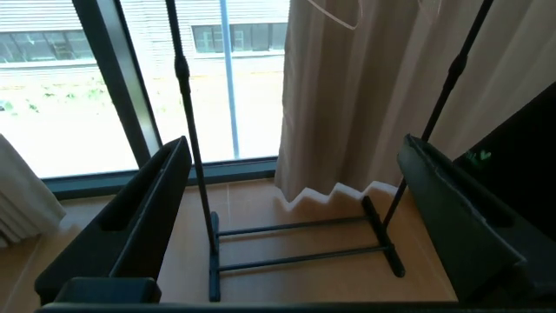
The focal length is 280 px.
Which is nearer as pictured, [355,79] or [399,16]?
[399,16]

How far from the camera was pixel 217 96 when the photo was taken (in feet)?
4.243

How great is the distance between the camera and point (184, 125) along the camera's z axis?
4.508 feet

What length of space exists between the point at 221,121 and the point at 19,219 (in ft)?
3.060

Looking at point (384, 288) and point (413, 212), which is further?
point (413, 212)

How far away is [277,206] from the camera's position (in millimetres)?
1436

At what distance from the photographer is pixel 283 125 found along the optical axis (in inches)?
46.81

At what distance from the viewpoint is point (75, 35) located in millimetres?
1001

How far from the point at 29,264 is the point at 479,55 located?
200.9cm

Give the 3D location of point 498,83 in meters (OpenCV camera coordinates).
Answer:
(0.911, -0.294, 1.166)

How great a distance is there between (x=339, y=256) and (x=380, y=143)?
526 millimetres

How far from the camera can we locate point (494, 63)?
3.554 feet

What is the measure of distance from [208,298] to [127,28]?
3.478 feet

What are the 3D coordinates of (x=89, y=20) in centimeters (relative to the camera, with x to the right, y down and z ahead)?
(-56.0, -40.4, 84.7)

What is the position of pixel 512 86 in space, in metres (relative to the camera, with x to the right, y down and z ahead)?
(1.001, -0.292, 1.202)

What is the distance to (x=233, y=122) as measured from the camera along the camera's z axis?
4.592 ft

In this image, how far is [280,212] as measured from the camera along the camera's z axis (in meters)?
1.410

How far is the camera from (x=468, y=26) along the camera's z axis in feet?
3.187

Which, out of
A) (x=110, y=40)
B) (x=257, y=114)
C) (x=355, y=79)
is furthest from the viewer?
(x=257, y=114)

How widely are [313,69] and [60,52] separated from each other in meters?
0.924

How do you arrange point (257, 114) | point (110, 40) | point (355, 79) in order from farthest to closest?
1. point (257, 114)
2. point (355, 79)
3. point (110, 40)

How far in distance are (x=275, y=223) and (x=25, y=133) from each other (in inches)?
46.57

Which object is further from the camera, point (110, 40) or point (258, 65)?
point (258, 65)
